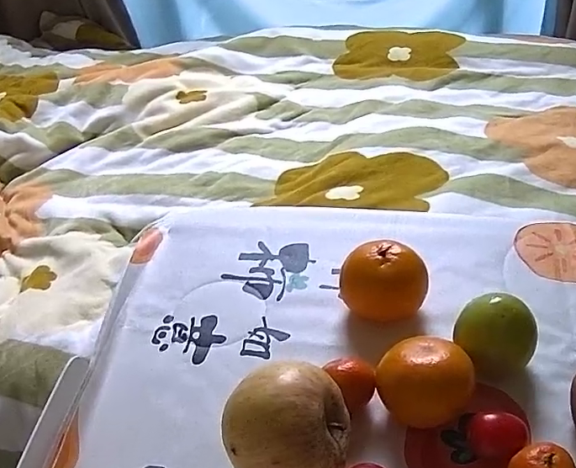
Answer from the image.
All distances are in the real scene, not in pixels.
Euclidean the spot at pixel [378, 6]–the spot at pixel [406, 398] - 60.4 inches
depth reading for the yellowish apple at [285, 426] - 11.8 inches
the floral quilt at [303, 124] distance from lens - 44.4 inches
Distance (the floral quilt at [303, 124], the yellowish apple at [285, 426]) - 34.6 inches
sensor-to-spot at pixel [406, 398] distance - 13.4 inches
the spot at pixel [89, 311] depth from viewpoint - 29.9 inches
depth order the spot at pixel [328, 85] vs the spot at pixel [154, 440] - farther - The spot at pixel [328, 85]
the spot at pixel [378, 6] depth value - 66.0 inches
